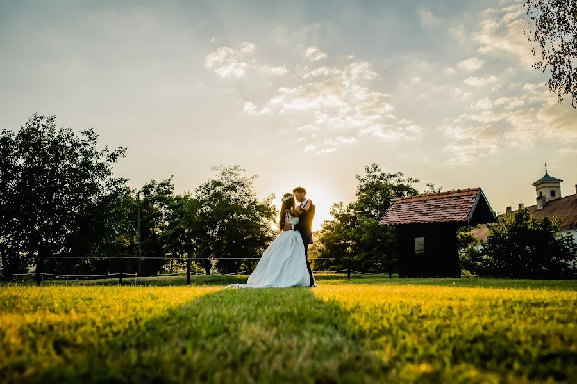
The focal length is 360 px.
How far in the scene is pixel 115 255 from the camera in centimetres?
3794

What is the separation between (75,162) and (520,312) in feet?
80.6

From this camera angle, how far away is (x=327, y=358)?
8.00 feet

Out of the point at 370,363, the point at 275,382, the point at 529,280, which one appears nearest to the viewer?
the point at 275,382

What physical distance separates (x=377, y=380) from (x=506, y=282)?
539 inches

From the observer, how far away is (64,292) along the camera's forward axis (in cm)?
711

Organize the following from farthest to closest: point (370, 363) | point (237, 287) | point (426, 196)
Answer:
point (426, 196) → point (237, 287) → point (370, 363)

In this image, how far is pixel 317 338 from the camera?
9.58ft

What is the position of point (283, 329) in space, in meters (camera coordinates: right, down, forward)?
(-0.04, 1.23, 3.21)

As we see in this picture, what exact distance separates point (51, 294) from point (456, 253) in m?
20.9

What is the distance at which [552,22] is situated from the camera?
13094 millimetres

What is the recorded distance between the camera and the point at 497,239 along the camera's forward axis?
67.9 feet

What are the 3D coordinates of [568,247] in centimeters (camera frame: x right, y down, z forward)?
(1536, 304, 1967)

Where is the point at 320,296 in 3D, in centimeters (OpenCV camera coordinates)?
(54, 173, 595)

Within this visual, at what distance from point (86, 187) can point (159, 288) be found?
16.4m

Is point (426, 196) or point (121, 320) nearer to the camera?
point (121, 320)

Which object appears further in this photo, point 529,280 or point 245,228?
point 245,228

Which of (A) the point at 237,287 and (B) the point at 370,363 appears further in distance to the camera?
(A) the point at 237,287

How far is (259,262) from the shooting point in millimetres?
10750

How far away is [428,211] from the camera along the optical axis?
22516mm

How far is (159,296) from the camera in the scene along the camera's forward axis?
609 cm

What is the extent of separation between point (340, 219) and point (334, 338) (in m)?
40.8

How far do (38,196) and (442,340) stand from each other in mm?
22977
